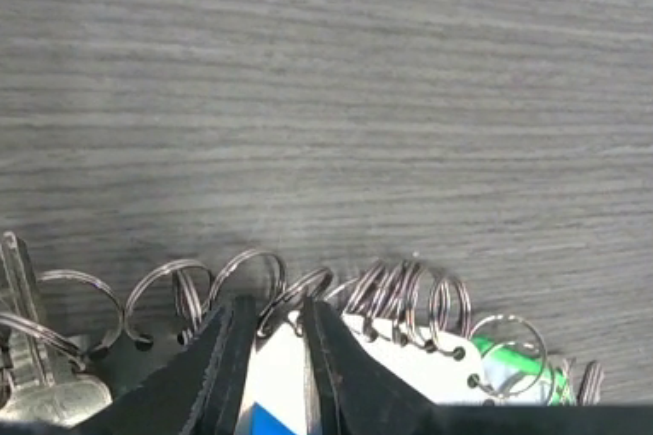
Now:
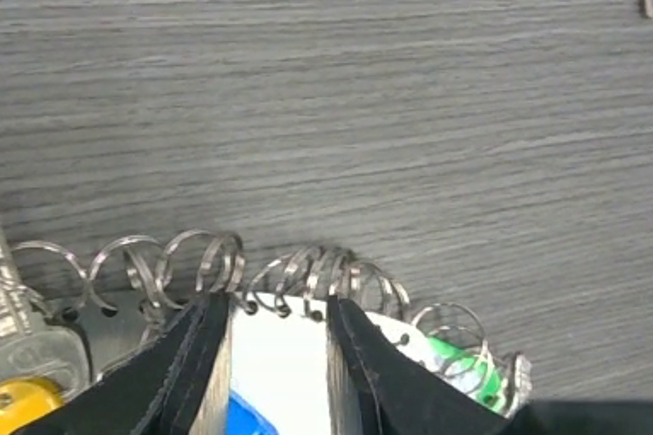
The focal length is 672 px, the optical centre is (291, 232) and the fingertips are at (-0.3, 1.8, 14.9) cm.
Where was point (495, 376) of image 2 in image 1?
[563, 385]
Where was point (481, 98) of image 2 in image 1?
[600, 95]
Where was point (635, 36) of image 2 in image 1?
out of view
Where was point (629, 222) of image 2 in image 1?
out of view
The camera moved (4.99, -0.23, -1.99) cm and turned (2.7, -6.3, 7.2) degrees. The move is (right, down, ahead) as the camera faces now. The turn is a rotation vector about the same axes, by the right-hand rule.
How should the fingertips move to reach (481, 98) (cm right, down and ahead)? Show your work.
Match in image 1: (600, 95)
Lens distortion: small
With the camera's turn undone = (600, 95) rotated by (-2.7, 6.3, -7.2) degrees = (672, 77)
Disparity in x = 672 - 481 = 191 px
Pixels from centre = 672 - 291 = 381 px
Depth = (focal length * move right - pixels from centre * move ahead) / disparity = (672 * 4.99 - 381 * (-1.99)) / 191 = (3353.28 - (-758.19)) / 191 = 4111.47 / 191 = 21.5 cm
Right of the camera = (x - centre x) * depth / focal length = (481 - 291) * 21.5 / 672 = 6.1 cm
Down from the camera = (y - centre y) * depth / focal length = (98 - 232) * 21.5 / 672 = -4.3 cm
From the fingertips = (right, down, depth) - fingertips = (6.1, -4.3, 21.5) - (-0.3, 1.8, 14.9) = (6.4, -6.1, 6.6) cm
Between the fingers? no
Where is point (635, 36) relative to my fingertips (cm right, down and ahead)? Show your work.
Match in image 1: out of view, so can't triangulate
Depth: about 23.3 cm
Right of the camera: about 12.1 cm
Down from the camera: about -6.9 cm
From the fingertips = (right, down, depth) - fingertips = (12.1, -6.9, 23.3) - (-0.3, 1.8, 14.9) = (12.4, -8.7, 8.4) cm
Between the fingers? no
